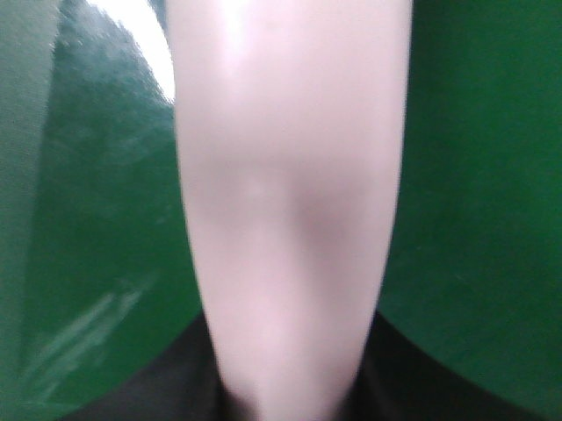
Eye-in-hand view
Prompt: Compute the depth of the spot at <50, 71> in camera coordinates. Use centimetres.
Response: 17.7 cm.

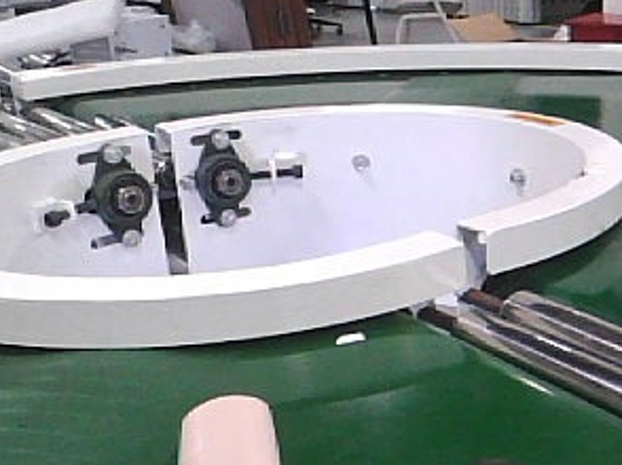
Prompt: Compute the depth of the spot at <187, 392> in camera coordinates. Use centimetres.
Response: 59.7 cm.

